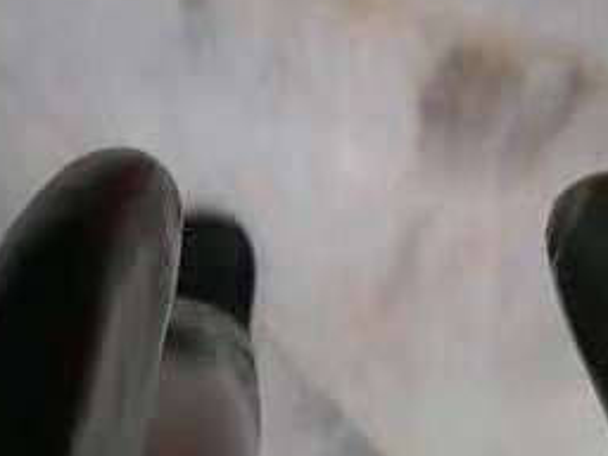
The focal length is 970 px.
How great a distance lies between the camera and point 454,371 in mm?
662

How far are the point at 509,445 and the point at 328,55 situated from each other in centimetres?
29.0

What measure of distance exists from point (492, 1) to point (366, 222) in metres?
0.17

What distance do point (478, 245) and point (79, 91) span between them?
286 mm

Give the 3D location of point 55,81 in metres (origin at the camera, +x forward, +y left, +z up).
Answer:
(0.631, 0.165, 0.097)

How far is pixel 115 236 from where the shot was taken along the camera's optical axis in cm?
8.2

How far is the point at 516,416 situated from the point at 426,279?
11.2cm

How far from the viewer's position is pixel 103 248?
79 mm

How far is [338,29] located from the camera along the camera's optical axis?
2.114 ft

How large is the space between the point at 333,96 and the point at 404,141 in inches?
2.22

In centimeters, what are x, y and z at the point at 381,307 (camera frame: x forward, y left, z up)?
(65.7, -5.1, -5.3)

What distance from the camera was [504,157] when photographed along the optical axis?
658 mm

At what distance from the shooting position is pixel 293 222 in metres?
0.65

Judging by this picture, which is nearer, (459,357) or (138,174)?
(138,174)

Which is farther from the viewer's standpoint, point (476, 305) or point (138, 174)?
point (476, 305)

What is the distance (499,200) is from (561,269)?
0.56 m

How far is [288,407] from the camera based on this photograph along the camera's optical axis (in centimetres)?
65.6

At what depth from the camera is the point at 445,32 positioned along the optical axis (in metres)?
0.65

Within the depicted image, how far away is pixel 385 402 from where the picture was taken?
25.98 inches

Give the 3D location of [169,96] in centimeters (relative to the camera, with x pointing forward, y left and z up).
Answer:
(63.8, 9.0, 8.8)
